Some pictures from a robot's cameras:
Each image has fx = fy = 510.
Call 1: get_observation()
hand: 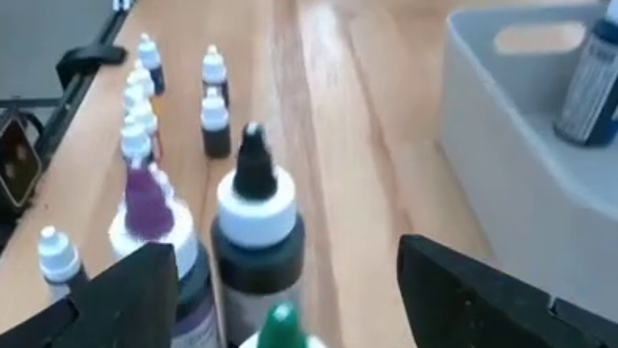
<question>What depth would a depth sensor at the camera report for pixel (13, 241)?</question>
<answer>27.6 centimetres.</answer>
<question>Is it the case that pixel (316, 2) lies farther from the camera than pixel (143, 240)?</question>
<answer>Yes.</answer>
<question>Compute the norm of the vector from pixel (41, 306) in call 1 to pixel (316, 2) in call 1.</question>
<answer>42.5 centimetres.</answer>
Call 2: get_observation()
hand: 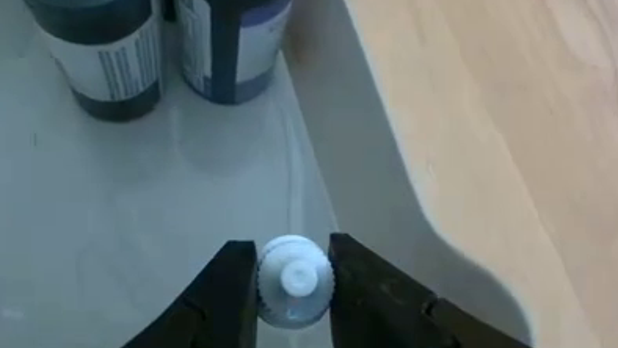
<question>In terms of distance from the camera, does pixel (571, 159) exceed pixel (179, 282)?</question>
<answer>Yes.</answer>
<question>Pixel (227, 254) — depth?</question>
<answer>9.3 centimetres.</answer>
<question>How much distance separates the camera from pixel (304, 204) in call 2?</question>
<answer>18.6 centimetres.</answer>
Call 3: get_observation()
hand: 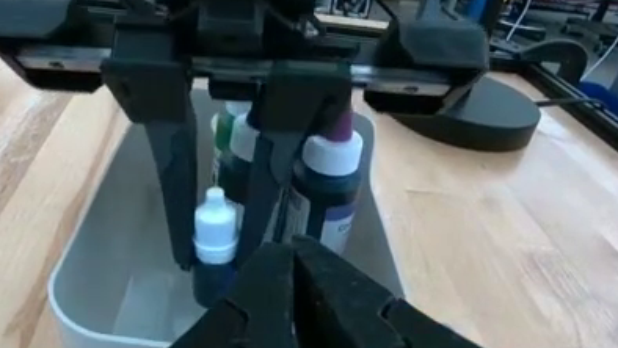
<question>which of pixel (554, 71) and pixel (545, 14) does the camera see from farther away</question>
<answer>Pixel (545, 14).</answer>
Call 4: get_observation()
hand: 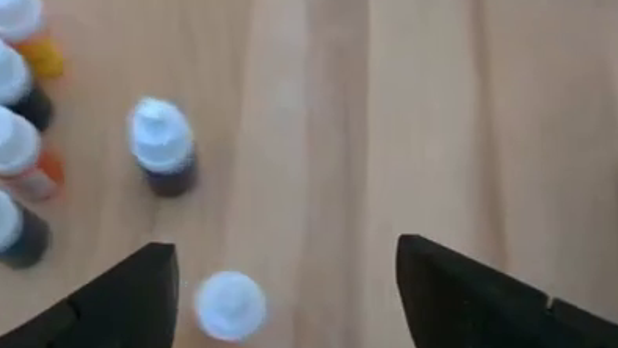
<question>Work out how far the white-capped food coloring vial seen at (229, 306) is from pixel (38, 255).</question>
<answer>7.7 centimetres.</answer>
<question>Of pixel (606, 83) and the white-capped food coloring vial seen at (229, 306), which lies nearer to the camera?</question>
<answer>The white-capped food coloring vial seen at (229, 306).</answer>
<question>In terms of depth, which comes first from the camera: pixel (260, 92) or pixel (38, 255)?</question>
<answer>Pixel (38, 255).</answer>
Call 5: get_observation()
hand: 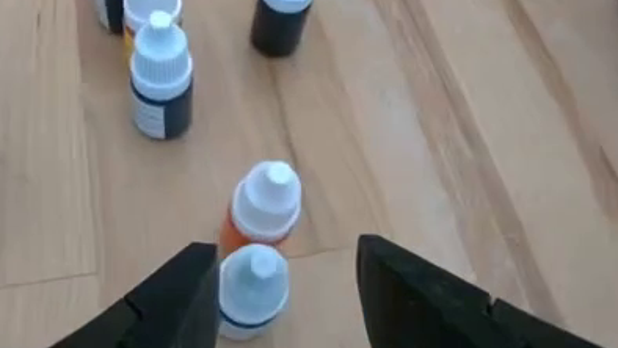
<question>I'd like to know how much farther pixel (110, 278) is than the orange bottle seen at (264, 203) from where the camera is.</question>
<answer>2.2 centimetres.</answer>
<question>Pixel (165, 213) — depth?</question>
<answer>15.6 centimetres.</answer>
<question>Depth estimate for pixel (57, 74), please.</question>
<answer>16.7 centimetres.</answer>
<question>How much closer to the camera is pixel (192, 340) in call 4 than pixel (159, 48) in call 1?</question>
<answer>31.4 centimetres.</answer>
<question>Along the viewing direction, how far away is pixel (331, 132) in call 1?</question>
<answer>36.9 centimetres.</answer>
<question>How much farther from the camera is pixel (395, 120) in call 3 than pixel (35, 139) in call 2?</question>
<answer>35.1 centimetres.</answer>
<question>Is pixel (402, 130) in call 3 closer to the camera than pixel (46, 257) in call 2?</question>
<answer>No.</answer>
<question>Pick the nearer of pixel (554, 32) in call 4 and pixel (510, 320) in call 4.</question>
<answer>Pixel (510, 320) in call 4.</answer>
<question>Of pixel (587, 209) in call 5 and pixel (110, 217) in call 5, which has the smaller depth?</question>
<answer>Pixel (110, 217) in call 5.</answer>
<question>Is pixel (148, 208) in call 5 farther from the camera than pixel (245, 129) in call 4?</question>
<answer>No.</answer>
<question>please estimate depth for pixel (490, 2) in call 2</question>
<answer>22.9 centimetres.</answer>
